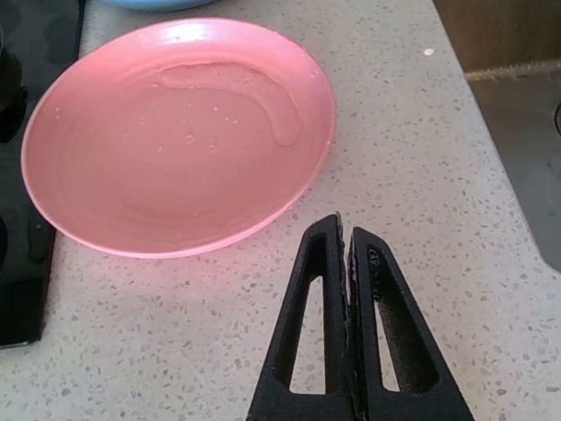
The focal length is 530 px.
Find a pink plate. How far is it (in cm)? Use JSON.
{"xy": [178, 135], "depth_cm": 37.0}
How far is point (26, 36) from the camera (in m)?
0.442
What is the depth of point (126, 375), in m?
0.285
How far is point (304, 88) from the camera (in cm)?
35.4
